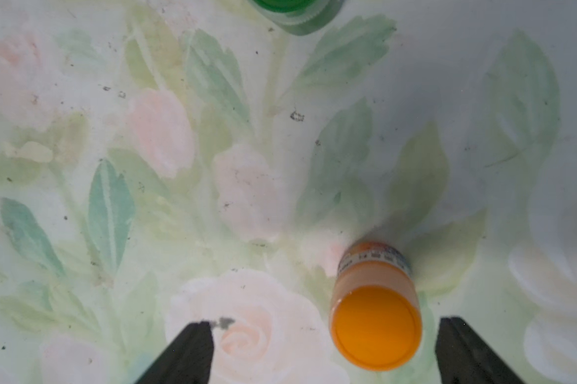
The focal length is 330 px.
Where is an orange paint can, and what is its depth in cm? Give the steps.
Location: (375, 302)
Edge pixels: (330, 306), (418, 306)
Span in the image = 418 − 330 = 88 px
Actual span ≈ 3.0 cm
Distance = focal length × actual span ÷ span in the image = 330 × 3.0 ÷ 88 = 11.2 cm
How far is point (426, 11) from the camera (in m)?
0.132
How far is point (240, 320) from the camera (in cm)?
16.3
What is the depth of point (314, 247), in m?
0.151
